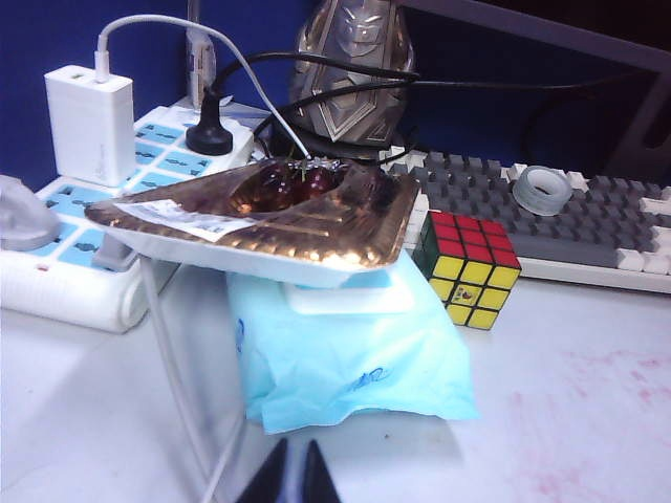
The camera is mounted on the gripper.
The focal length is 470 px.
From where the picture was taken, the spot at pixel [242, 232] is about 198 mm away.
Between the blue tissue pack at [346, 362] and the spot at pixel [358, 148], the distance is 301 mm.
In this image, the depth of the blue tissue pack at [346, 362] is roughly 228 mm.
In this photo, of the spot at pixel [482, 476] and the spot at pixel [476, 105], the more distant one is the spot at pixel [476, 105].
